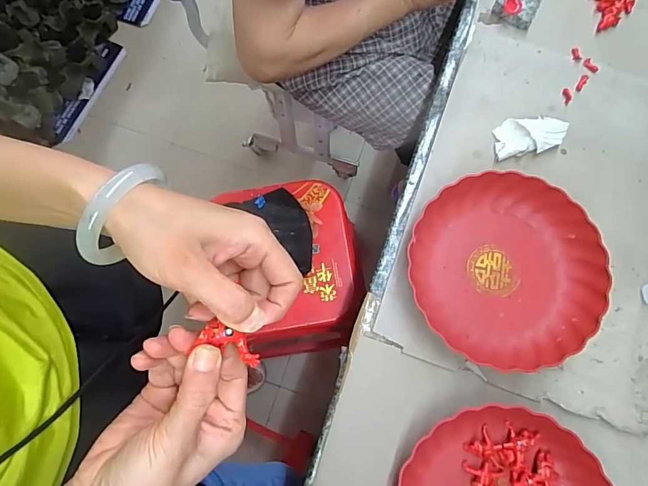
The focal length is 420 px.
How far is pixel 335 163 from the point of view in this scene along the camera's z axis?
1.276 meters

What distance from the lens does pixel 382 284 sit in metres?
0.559

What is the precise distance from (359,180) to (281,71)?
0.805 meters

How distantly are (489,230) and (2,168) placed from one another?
532 millimetres

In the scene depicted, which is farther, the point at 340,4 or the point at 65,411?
the point at 340,4

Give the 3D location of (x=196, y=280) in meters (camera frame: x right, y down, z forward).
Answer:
(-0.068, 0.020, 0.220)

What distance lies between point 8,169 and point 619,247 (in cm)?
68.3

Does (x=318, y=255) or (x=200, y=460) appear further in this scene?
(x=318, y=255)

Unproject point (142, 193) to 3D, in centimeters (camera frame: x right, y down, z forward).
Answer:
(-9.9, -2.7, 22.8)

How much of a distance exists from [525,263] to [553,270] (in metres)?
0.037

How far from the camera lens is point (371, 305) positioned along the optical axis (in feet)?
1.800

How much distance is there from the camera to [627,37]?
644 millimetres

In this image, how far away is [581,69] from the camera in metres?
0.627

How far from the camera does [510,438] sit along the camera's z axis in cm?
50.3

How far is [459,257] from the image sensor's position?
56.3 centimetres

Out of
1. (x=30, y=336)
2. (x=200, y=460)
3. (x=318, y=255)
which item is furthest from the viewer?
(x=318, y=255)

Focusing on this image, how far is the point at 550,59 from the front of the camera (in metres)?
0.634

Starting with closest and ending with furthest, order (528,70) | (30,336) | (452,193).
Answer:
1. (30,336)
2. (452,193)
3. (528,70)

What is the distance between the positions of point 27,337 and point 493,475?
518mm

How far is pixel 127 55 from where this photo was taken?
1.547m

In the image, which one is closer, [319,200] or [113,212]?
[113,212]

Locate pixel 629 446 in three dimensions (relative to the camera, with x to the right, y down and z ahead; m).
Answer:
(0.386, 0.257, 0.527)

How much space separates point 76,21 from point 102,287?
52.30 inches
